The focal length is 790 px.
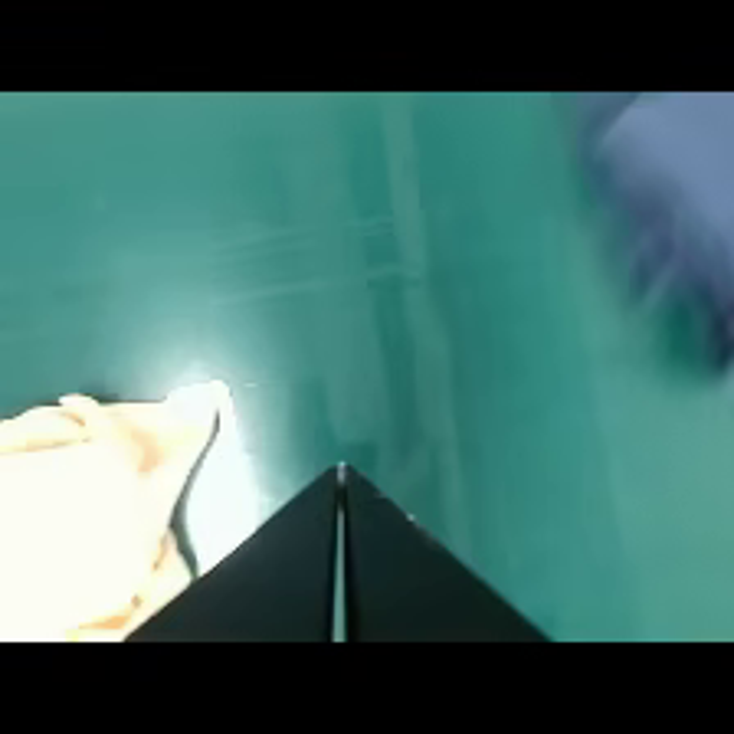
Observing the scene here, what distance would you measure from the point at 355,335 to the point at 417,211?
0.262 feet

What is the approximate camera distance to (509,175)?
44.9 centimetres

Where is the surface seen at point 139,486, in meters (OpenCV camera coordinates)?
(-0.103, 0.054, 0.398)

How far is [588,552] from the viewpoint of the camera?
0.443m

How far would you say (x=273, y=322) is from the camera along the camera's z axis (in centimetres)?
45.0

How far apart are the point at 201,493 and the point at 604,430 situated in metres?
0.231

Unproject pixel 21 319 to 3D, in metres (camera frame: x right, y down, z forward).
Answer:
(-0.180, -0.034, 0.442)

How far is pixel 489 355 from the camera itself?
0.449 m

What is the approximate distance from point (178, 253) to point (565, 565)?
0.281m

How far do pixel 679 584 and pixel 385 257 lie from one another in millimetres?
250

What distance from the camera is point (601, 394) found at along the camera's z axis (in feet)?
1.471

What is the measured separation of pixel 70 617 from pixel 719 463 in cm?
36.0

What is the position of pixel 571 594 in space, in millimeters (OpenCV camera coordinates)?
(129, 121, 441)

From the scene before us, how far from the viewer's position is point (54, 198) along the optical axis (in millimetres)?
450

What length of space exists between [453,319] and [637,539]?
0.162 metres

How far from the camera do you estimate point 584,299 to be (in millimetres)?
449

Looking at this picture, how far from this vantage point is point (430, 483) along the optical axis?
1.463 feet

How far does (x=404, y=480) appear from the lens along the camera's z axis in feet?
1.464
